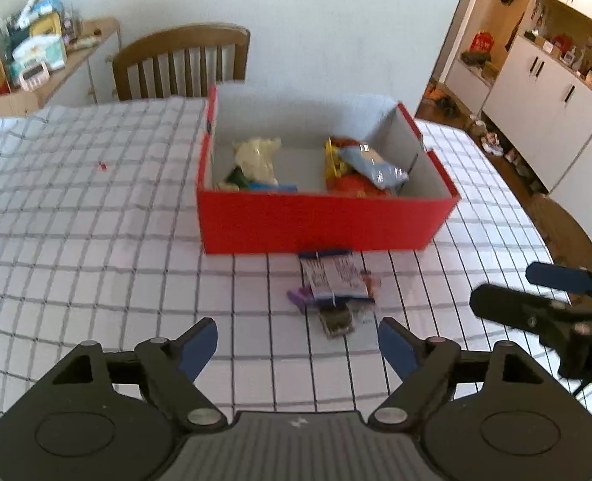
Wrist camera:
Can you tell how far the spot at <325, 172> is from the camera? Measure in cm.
42.5cm
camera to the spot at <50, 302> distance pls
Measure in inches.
11.0in
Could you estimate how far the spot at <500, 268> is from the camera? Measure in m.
0.411m
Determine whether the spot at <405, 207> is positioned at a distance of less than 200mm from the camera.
no
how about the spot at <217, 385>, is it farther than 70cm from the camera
no
